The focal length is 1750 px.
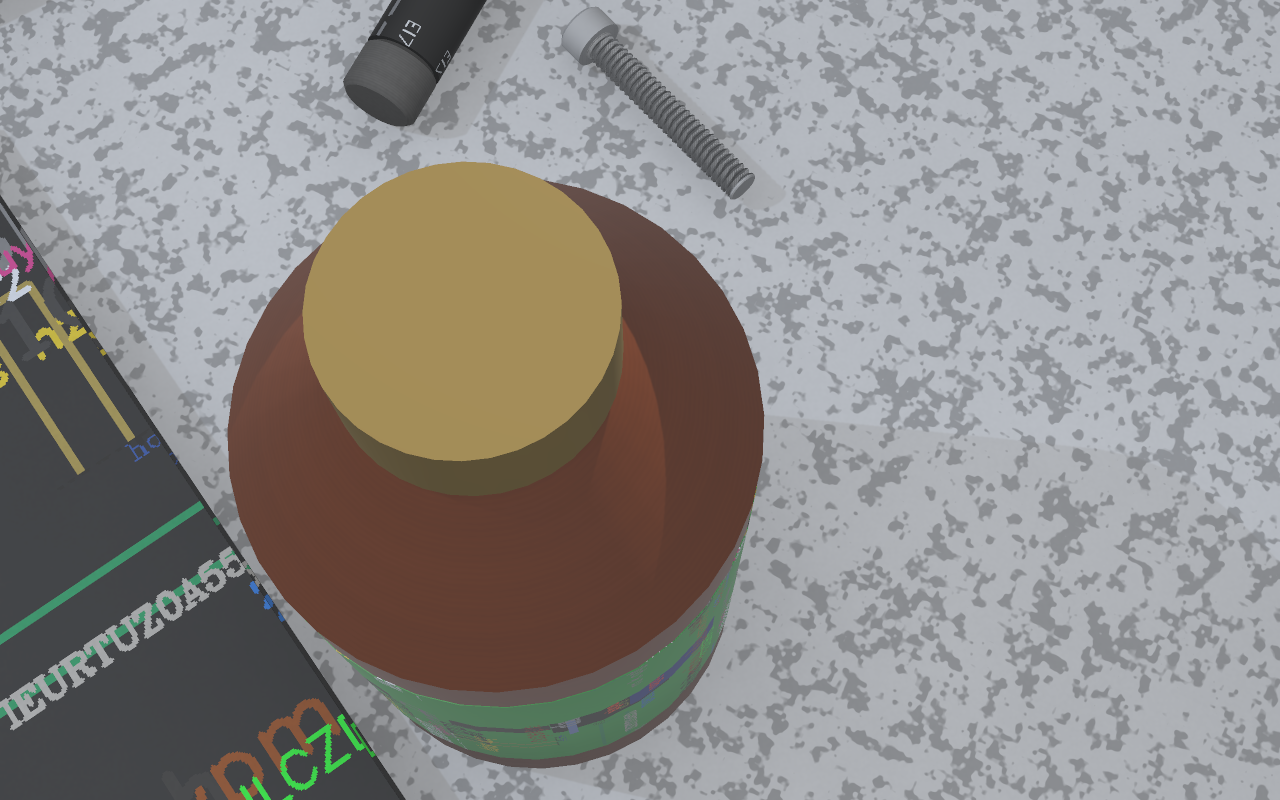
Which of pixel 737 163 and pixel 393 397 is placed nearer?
pixel 393 397

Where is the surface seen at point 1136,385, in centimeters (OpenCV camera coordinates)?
(8.3, -0.2, 29.2)

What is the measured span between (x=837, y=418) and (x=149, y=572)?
0.372 ft

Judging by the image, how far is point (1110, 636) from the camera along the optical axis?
28.0cm

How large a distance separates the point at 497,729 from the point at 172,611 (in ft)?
0.232

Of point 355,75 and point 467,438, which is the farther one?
point 355,75

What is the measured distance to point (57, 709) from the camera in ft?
0.870

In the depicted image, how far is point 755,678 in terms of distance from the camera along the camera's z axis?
0.278 meters

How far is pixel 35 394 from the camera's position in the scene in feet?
0.920

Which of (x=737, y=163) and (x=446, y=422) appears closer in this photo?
(x=446, y=422)

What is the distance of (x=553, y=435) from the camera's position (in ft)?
0.531

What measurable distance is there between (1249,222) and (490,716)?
0.167 metres

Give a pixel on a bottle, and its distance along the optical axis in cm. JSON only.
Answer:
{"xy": [503, 459], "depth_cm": 16.1}

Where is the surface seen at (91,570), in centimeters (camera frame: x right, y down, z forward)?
(-8.5, 2.7, 27.2)

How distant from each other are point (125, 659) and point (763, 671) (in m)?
0.099

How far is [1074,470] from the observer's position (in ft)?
0.945

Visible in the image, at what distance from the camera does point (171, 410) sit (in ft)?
0.957

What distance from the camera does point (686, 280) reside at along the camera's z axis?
200 mm
